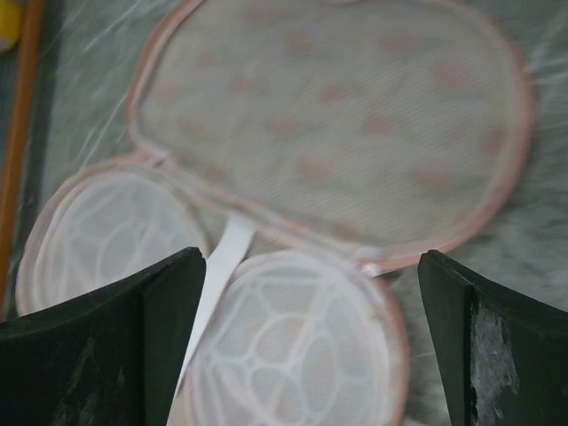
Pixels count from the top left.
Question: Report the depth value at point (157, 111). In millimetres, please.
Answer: approx. 349 millimetres

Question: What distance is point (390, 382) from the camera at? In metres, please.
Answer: approx. 0.216 metres

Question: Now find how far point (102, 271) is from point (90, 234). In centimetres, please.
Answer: approx. 3.6 centimetres

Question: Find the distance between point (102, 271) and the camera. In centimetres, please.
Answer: approx. 34.8 centimetres

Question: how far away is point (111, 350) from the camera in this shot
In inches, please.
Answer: approx. 3.6 inches

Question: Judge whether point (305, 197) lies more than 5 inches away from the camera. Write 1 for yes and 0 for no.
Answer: 1

